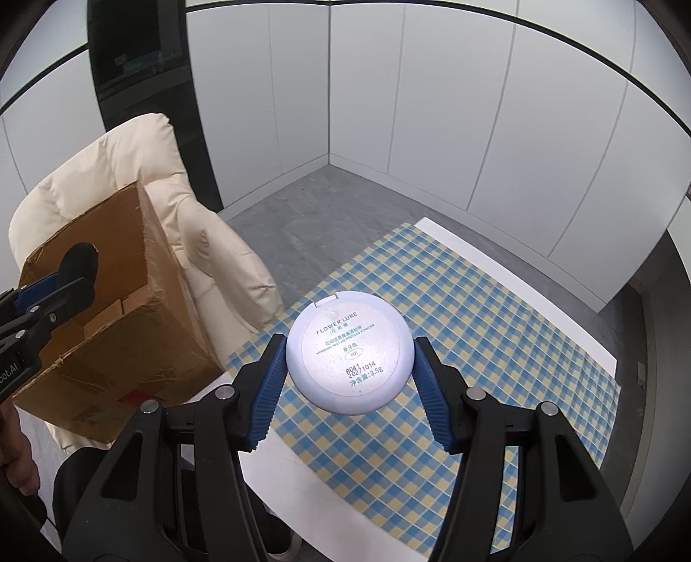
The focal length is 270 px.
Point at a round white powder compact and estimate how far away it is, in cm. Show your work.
Position in the image: (349, 350)
Edges: (286, 353), (413, 353)
Apparent size = 413 − 286 = 127 px
True size ≈ 5.4 cm
Depth = focal length × true size ÷ apparent size = 270 × 5.4 ÷ 127 = 11.5 cm
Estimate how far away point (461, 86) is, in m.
0.807
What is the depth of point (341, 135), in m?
1.393
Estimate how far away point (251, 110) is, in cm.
96.9
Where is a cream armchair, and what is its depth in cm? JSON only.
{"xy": [233, 291], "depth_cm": 38.2}
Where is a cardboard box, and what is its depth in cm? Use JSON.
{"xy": [140, 346], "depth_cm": 20.2}
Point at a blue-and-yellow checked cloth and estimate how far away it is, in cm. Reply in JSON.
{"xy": [382, 459], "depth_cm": 25.3}
